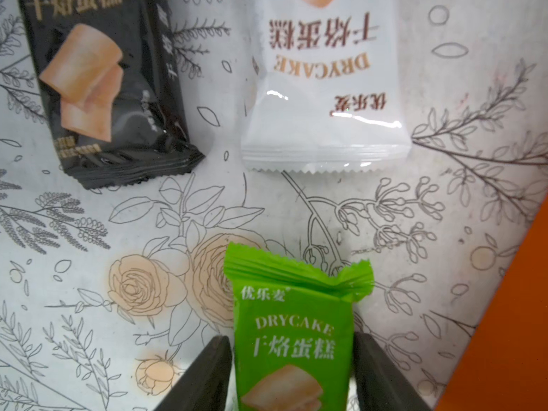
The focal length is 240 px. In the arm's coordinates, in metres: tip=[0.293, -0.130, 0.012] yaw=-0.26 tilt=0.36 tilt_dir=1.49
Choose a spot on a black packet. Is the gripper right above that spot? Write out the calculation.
Black packet: at (110, 88)
Where the gripper would land: (287, 344)
Gap right in the image ≈ -0.055 m
Gap up in the image ≈ 0.089 m
Image right, in the arm's axes = (cos(yaw), sin(yaw)) = (cos(-0.26), sin(-0.26)) = (0.966, -0.257)
Image up, in the arm's axes = (-sin(yaw), cos(yaw)) = (0.257, 0.966)
Move = gap right × image right + gap up × image up = -0.055 × (0.966, -0.257) + 0.089 × (0.257, 0.966) = (-0.030, 0.100) m
Target = tip + move = (0.293, -0.130) + (-0.030, 0.100) = (0.263, -0.030) m
Length of the move = √((-0.030)² + 0.100²) = 0.104 m
Lined up (within 0.02 m)? 0.104 ≥ 0.02, so no
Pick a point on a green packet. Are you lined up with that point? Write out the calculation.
Green packet: at (294, 312)
Where the gripper would land: (287, 344)
Gap right in the image ≈ 0.003 m
Gap up in the image ≈ 0.019 m
Image right, in the arm's axes = (cos(yaw), sin(yaw)) = (cos(-0.26), sin(-0.26)) = (0.966, -0.257)
Image up, in the arm's axes = (-sin(yaw), cos(yaw)) = (0.257, 0.966)
Move = gap right × image right + gap up × image up = 0.003 × (0.966, -0.257) + 0.019 × (0.257, 0.966) = (0.008, 0.018) m
Target = tip + move = (0.293, -0.130) + (0.008, 0.018) = (0.301, -0.112) m
Length of the move = √(0.008² + 0.018²) = 0.01970 m
Lined up (within 0.02 m)? 0.01970 < 0.02, so yes
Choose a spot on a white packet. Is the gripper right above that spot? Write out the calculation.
White packet: at (322, 88)
Where the gripper would land: (287, 344)
Gap right in the image ≈ 0.011 m
Gap up in the image ≈ 0.087 m
Image right, in the arm's axes = (cos(yaw), sin(yaw)) = (cos(-0.26), sin(-0.26)) = (0.966, -0.257)
Image up, in the arm's axes = (-sin(yaw), cos(yaw)) = (0.257, 0.966)
Move = gap right × image right + gap up × image up = 0.011 × (0.966, -0.257) + 0.087 × (0.257, 0.966) = (0.033, 0.081) m
Target = tip + move = (0.293, -0.130) + (0.033, 0.081) = (0.326, -0.049) m
Length of the move = √(0.033² + 0.081²) = 0.087 m
Lined up (within 0.02 m)? 0.087 ≥ 0.02, so no
